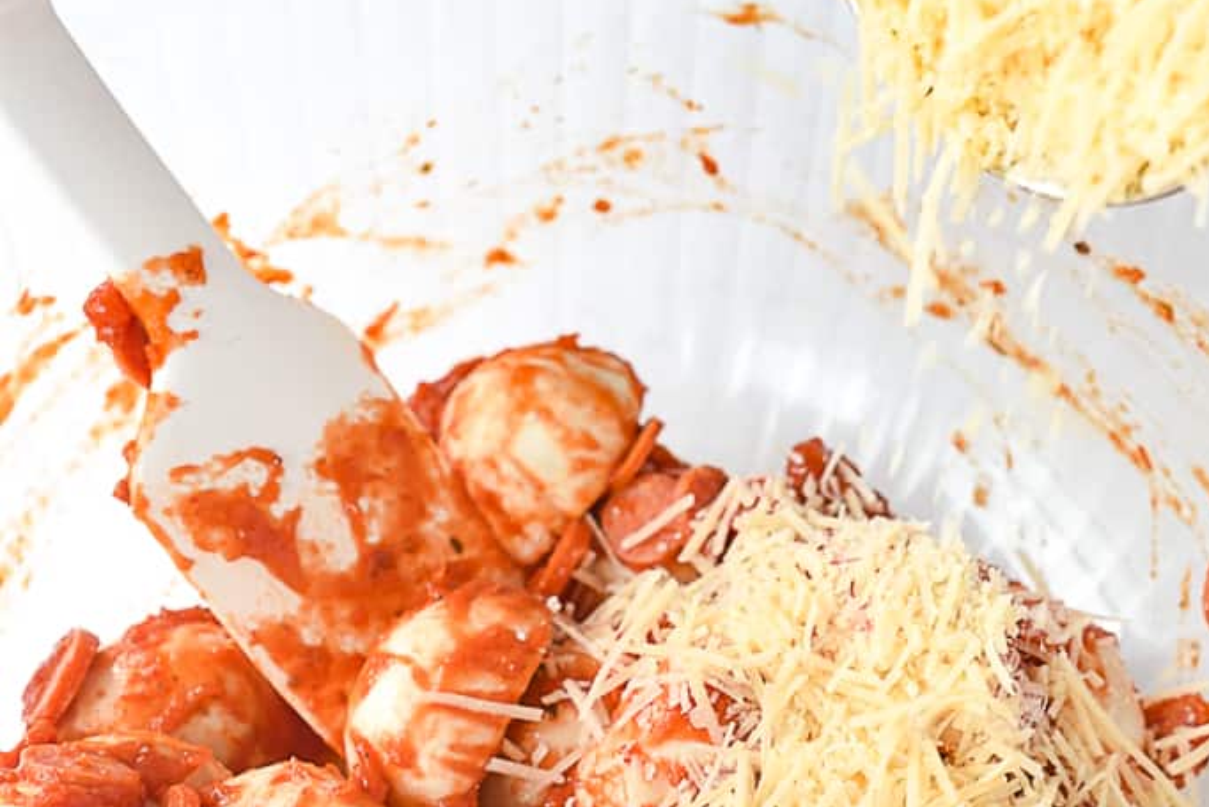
Depth check: is pixel (265, 119) in front of pixel (1085, 128) from the camera's point of view? (Y/N) N
Pixel (616, 302) vs the pile of shredded cheese @ (853, 724): is the first one nearer the camera? (Y/N) N
depth from camera for pixel (1160, 650)
(in cm) Reply in plain English. Roughly 57.5 cm from the viewpoint.
How far from pixel (1085, 128) is the pile of shredded cheese @ (853, 724)? (in cm) Reply in plain English. approx 10.7 cm
